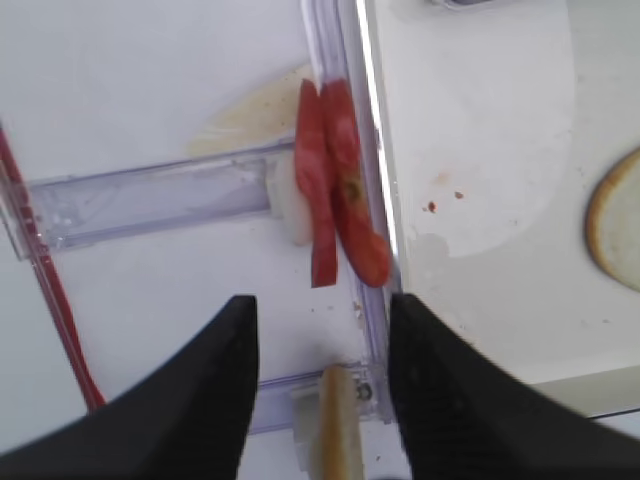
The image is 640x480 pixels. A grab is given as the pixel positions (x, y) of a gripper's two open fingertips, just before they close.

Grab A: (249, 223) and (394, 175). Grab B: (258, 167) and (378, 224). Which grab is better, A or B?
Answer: A

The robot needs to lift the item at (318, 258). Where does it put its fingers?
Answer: [[249, 204], [385, 167]]

